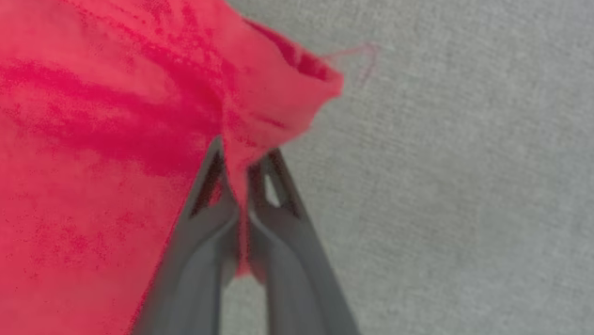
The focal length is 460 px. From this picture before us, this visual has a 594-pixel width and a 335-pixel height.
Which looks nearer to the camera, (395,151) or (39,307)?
(39,307)

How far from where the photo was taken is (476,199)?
193 mm

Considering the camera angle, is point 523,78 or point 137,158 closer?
point 137,158

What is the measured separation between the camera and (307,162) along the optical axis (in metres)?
0.171

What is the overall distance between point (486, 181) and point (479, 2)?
70 millimetres

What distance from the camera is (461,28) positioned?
0.603 ft

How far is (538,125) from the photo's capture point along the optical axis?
0.197 meters

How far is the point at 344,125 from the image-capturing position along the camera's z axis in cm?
17.4

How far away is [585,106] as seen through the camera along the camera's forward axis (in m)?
0.203

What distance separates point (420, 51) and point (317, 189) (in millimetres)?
66

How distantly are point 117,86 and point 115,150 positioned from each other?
22 mm

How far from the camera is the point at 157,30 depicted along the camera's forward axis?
0.468 ft

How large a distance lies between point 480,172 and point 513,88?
36 mm

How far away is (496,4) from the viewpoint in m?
0.188

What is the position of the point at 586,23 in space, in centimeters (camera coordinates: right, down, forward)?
(12.0, -6.0, 20.1)

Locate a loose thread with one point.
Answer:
(358,50)

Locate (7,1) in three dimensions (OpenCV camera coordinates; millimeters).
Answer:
(-91, -52, 132)
